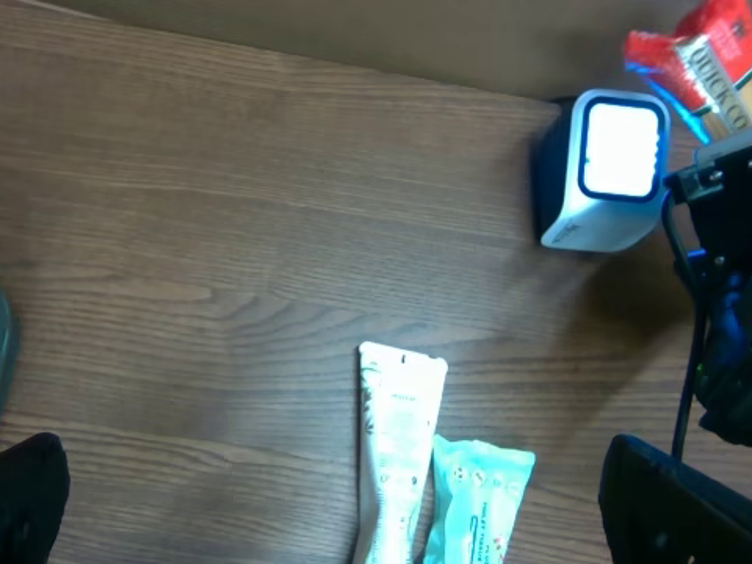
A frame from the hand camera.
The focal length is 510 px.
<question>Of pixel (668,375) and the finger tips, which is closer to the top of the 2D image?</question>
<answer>Pixel (668,375)</answer>
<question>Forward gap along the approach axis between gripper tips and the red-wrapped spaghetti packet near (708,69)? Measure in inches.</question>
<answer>Roughly 11.4 in</answer>
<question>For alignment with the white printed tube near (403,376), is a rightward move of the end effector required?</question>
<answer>Yes</answer>
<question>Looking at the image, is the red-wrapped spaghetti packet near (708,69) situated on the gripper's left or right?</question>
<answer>Right</answer>
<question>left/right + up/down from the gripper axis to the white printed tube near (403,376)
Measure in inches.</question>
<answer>2.5 in right, 7.1 in down</answer>
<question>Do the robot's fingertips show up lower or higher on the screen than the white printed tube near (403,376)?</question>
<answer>Lower</answer>
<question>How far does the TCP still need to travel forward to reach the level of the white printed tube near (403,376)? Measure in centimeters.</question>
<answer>Roughly 27.1 cm</answer>
